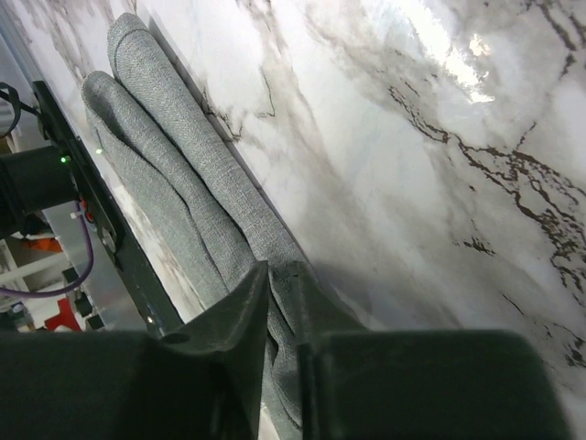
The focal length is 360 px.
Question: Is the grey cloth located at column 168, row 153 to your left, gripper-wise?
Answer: Yes

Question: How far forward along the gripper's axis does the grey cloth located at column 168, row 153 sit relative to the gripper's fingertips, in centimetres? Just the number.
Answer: 5.6

